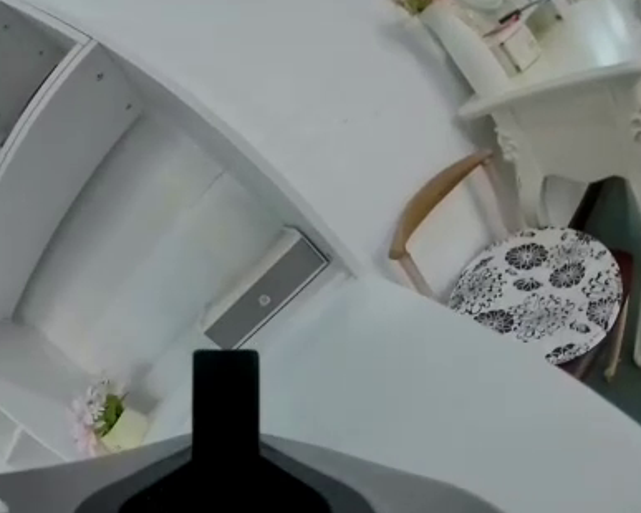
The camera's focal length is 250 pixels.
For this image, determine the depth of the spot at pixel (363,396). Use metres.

0.202 m.

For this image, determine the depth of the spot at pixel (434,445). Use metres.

0.135 m.

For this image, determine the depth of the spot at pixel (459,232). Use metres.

0.699 m.

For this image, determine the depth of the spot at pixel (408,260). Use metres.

0.549 m.

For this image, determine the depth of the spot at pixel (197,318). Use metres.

0.527 m.

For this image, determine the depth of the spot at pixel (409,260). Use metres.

0.551 m.

